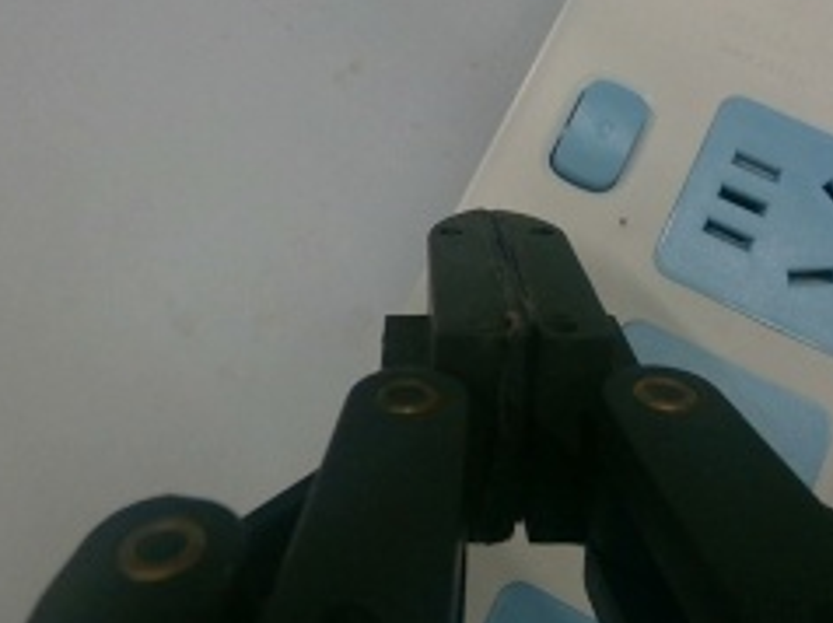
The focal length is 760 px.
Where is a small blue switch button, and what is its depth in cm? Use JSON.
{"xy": [610, 113], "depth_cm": 12.4}
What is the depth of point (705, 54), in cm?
12.8
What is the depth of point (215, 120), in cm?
16.1
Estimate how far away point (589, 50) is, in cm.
12.9
